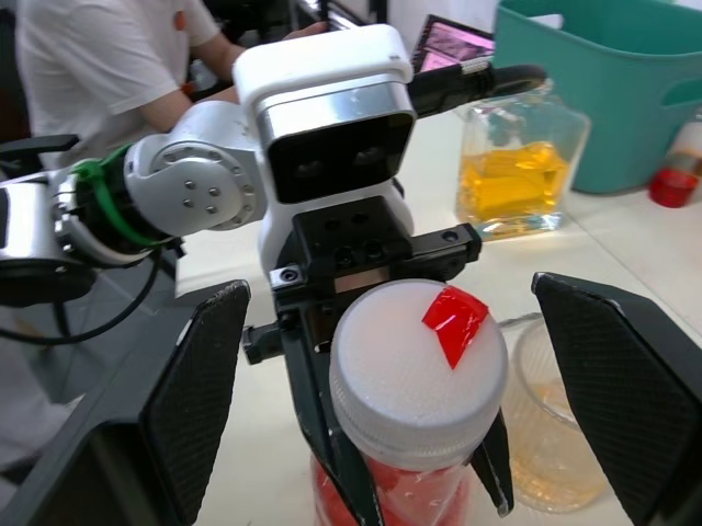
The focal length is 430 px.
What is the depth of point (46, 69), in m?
0.805
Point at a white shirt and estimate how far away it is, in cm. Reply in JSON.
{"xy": [99, 59], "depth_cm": 77.7}
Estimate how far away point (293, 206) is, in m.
0.142
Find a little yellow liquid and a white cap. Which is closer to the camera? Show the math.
Little yellow liquid: at (510, 189), depth ≈ 39.9 cm
White cap: at (415, 413), depth ≈ 8.4 cm
Compare the depths: 8.4 < 39.9
Closer: white cap
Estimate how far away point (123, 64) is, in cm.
78.7
